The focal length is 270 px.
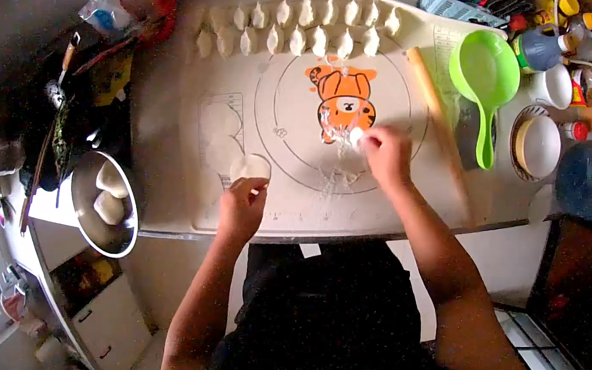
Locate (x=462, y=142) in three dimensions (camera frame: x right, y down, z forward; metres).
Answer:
(0.343, -0.086, 0.467)

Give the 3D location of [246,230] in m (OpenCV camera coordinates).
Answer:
(-0.075, 0.069, 0.395)

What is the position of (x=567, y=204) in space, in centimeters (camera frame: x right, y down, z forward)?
(72.7, 6.6, 42.8)

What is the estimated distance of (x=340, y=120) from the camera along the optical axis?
49.0cm

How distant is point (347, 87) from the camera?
0.476 m

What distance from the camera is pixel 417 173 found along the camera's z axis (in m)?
0.488

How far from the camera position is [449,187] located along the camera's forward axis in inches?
18.72

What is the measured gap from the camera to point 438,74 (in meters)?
0.441

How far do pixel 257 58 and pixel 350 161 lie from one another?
0.898ft

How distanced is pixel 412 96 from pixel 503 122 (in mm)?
235

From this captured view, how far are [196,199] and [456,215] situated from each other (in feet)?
1.834

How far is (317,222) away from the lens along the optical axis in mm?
536

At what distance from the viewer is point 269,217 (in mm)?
547

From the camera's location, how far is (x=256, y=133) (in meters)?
0.512

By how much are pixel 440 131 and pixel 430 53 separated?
0.165 metres

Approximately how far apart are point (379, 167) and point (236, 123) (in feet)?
0.954

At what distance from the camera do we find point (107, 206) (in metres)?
0.516
